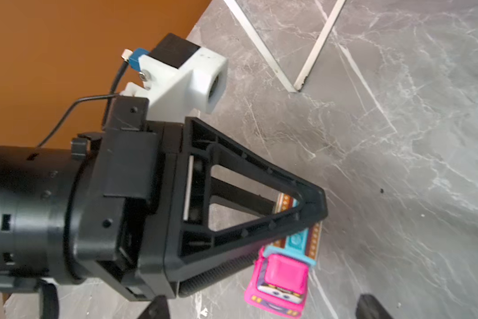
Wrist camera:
How far laterally do the gripper fingers have to travel to be aligned with the pink truck seen at (278, 282)?
Answer:
Close to 0.9 centimetres right.
The pink truck seen at (278, 282): how far in front of the fingers, along the direction the hand points?
Answer:
Around 3.7 centimetres to go.
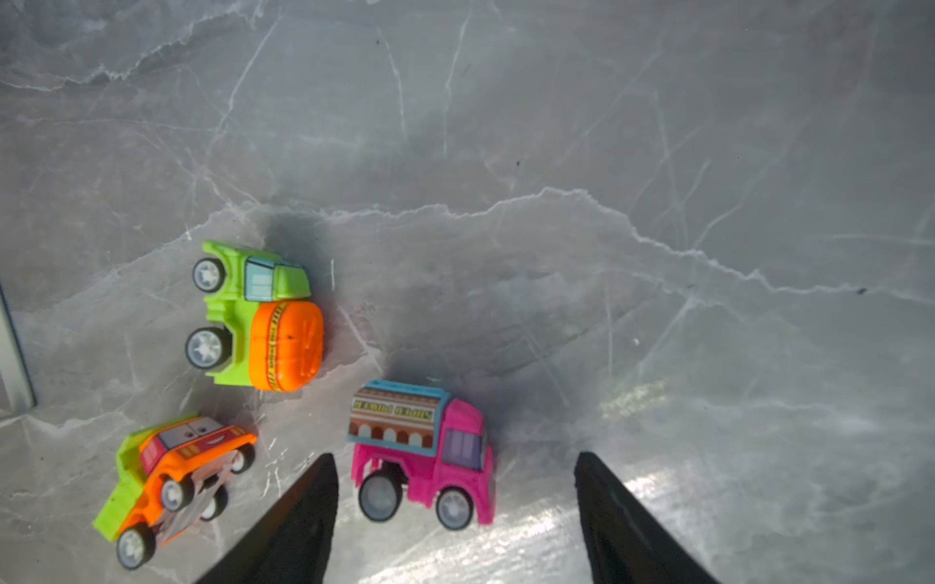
How far laterally do the gripper fingers have to travel to be aligned with the orange-and-green dump truck seen at (172, 470)?
Answer:
Close to 9.4 centimetres left.
The pink truck seen at (422, 450): how far in front of the fingers, along the direction the hand points?
Answer:
Around 0.6 centimetres to go.
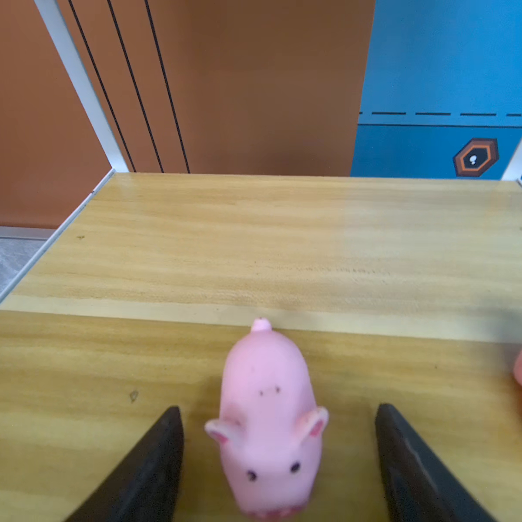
How far laterally do the gripper fingers have to travel to be aligned with the pig seen at (269, 420)?
Answer:
Close to 0.2 centimetres left.
